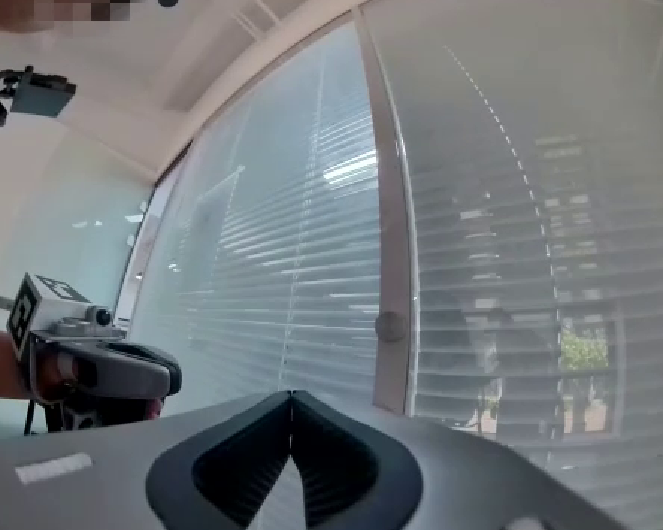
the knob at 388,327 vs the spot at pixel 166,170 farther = the spot at pixel 166,170
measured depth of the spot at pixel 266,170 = 0.515 metres
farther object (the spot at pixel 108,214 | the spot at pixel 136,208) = the spot at pixel 136,208
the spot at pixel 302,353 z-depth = 0.306 metres
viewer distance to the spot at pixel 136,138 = 1.349 metres
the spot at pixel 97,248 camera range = 1.061 metres
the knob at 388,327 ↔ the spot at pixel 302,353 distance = 0.139 metres
